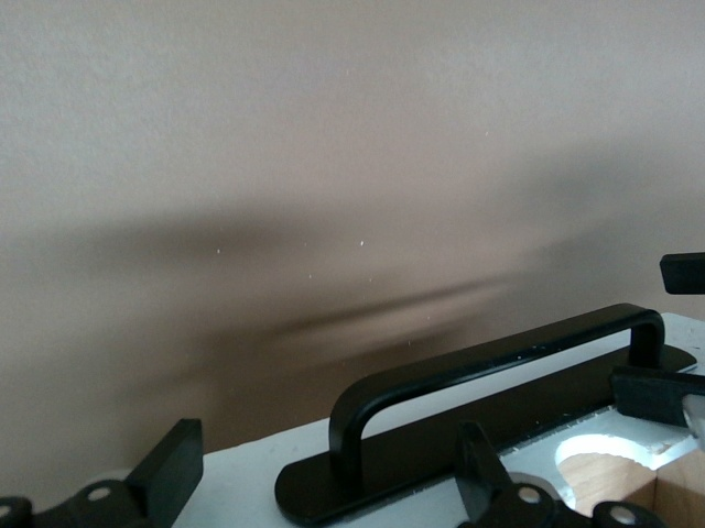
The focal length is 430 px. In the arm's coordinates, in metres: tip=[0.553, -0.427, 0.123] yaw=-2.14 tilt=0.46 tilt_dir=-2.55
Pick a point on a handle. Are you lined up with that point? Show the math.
Handle: pixel (497, 359)
Spot straight below the gripper: (329, 429)
Offset right in the picture ≈ 0.060 m
Offset up in the picture ≈ 0.027 m
Picture right, in the arm's axes = (cos(yaw), sin(yaw)) = (cos(-2.14), sin(-2.14)) = (-0.539, -0.842)
Picture up, in the arm's axes = (-sin(yaw), cos(yaw)) = (0.842, -0.539)
Move = offset right × picture right + offset up × picture up = 0.060 × (-0.539, -0.842) + 0.027 × (0.842, -0.539) = (-0.010, -0.065) m
Goal = tip + move = (0.553, -0.427) + (-0.010, -0.065) = (0.543, -0.492) m
Length of the move = √((-0.010)² + (-0.065)²) = 0.066 m
Lined up (within 0.02 m)? 0.066 ≥ 0.02, so no
